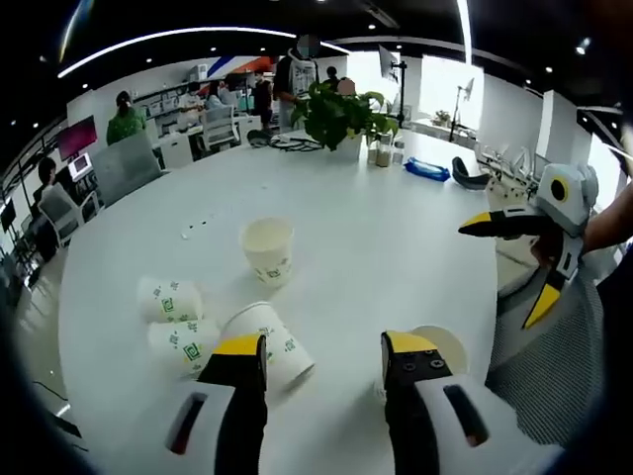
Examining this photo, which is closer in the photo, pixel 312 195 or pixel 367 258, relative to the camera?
pixel 367 258

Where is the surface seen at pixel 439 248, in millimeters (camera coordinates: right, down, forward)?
(235, 24, 370)

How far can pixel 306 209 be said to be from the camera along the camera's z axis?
18.52 inches

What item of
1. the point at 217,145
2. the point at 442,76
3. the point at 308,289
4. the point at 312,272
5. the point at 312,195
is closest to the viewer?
the point at 308,289

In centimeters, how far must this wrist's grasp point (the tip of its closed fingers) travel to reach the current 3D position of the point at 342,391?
13.6

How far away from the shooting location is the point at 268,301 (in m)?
0.279

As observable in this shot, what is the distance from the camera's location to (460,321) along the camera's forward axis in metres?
0.243

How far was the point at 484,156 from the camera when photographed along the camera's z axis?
3274 mm

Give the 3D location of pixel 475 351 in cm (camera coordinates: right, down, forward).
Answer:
(21.5, 16.1, 19.9)

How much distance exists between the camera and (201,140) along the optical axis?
2.298m

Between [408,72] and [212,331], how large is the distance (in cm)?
635.6

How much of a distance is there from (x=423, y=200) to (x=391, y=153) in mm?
297

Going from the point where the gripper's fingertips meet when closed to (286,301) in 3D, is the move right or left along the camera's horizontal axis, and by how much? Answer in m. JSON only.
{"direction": "left", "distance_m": 0.047}

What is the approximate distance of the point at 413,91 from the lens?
415.2 cm

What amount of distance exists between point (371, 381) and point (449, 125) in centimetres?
433.7

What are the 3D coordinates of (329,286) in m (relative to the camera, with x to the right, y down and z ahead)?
(0.012, 0.074, 0.303)

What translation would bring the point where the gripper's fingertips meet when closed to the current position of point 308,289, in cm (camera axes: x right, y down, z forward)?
(-1.7, 2.7, 17.4)

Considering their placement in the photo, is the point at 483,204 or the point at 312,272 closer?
the point at 312,272

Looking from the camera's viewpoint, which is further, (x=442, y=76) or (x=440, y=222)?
(x=442, y=76)

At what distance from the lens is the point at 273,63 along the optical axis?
4525 mm

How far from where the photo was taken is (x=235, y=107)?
3.112 m

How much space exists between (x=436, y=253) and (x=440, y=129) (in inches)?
132.72

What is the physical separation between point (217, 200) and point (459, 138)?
11.012ft

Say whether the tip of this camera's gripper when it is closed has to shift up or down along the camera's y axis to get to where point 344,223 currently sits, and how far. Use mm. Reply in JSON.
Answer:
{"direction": "up", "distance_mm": 78}

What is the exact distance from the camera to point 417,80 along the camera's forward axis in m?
3.928

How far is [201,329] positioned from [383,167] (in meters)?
0.729

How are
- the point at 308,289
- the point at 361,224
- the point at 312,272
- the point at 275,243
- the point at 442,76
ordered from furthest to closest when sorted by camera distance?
the point at 442,76 → the point at 361,224 → the point at 312,272 → the point at 308,289 → the point at 275,243
